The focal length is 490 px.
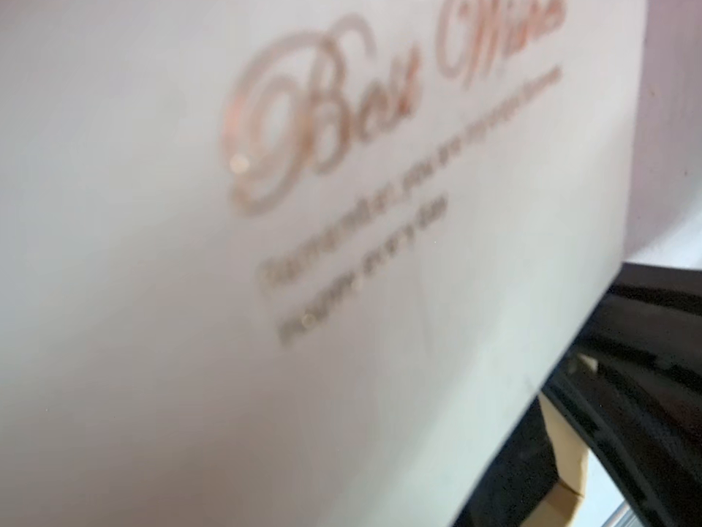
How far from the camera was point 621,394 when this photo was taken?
0.10 metres

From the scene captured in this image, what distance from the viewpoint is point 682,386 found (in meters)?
0.08

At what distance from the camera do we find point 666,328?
81mm

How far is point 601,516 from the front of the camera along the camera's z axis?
22.2 centimetres

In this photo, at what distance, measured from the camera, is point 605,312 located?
0.09m

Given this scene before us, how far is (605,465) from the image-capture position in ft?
0.33

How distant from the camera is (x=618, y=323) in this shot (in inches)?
3.33
